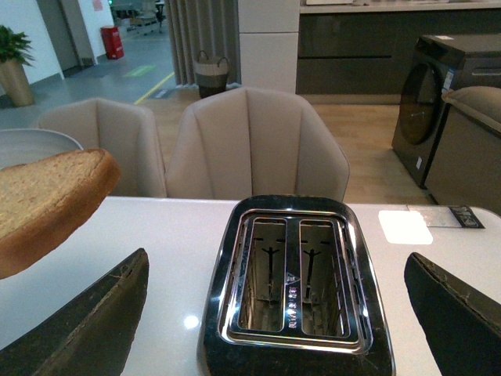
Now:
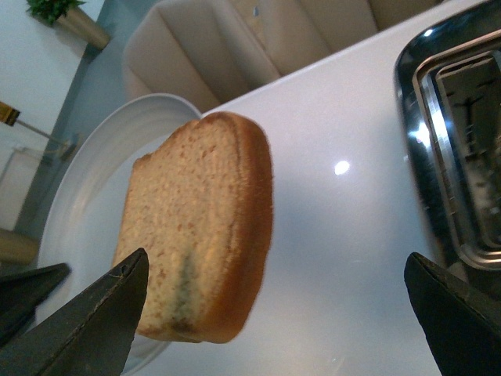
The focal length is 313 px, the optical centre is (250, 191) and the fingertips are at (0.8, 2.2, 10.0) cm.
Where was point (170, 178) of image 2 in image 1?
[34, 176]
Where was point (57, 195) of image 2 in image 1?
out of view
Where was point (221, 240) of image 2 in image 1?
[52, 201]
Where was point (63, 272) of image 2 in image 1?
out of view
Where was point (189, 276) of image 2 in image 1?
[9, 221]
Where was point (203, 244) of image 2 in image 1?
[36, 205]
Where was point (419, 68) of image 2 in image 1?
[246, 212]
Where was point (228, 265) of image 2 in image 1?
[48, 212]
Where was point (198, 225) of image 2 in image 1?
[39, 197]
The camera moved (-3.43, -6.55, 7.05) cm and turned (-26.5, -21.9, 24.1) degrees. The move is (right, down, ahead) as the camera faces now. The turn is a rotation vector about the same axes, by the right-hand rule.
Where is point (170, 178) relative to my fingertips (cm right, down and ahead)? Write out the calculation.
In image 1: (34, 176)
Lens distortion: small
Corrected for the turn = (34, 176) rotated by (26.5, 21.9, -24.1) degrees = (152, 98)
Parallax in y = 98 - 178 = -80 px
Pixels from centre = 98 - 191 = -93 px
Depth = (focal length · move down - pixels from centre · move ahead) / parallax = (313 · (-6.55) - (-93) · 7.05) / (-80) = (-2050.15 - (-655.65)) / (-80) = -1394.5 / (-80) = 17.4 cm
Right of the camera = (x - centre x) · depth / focal length = (170 - 250) · 17.4 / 313 = -4.4 cm
Down from the camera = (y - centre y) · depth / focal length = (178 - 191) · 17.4 / 313 = -0.7 cm
Offset = (right, down, depth) - fingertips = (-4.4, -0.7, 17.4) - (0.8, 2.2, 10.0) = (-5.2, -2.9, 7.4) cm
Between the fingers? no
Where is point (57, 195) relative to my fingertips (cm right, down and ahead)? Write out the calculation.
In image 1: out of view, so can't triangulate
Estimated depth ≈ 29.0 cm
Right of the camera ≈ -18.1 cm
Down from the camera ≈ 0.4 cm
Offset = (right, down, depth) - fingertips = (-18.1, 0.4, 29.0) - (0.8, 2.2, 10.0) = (-18.9, -1.8, 19.0) cm
Between the fingers? no
